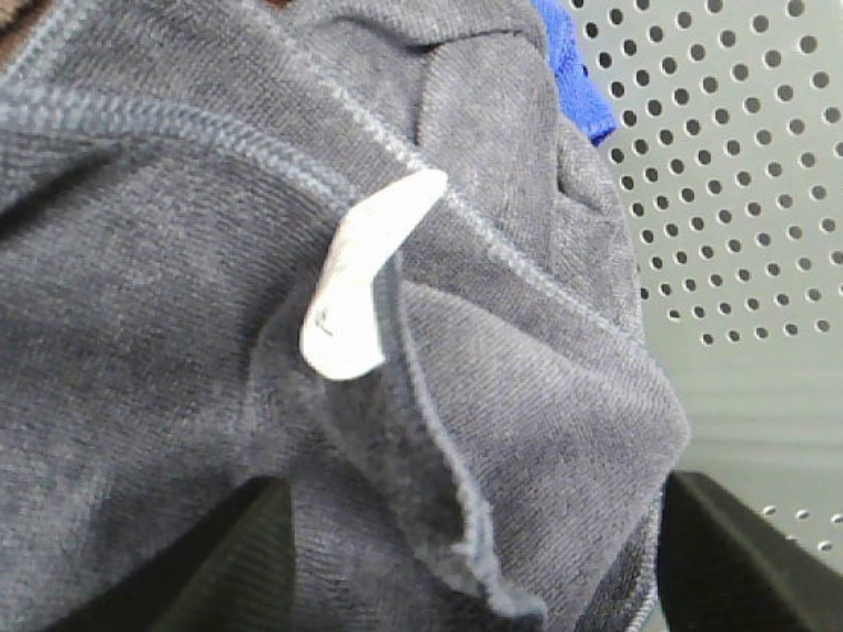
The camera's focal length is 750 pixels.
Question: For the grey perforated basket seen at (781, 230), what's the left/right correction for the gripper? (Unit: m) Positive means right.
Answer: +0.098

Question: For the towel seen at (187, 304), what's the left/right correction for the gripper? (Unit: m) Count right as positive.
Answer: -0.051

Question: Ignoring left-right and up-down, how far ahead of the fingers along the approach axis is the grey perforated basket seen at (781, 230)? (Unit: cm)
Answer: 12.9

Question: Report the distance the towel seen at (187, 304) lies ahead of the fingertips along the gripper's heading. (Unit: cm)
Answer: 2.8

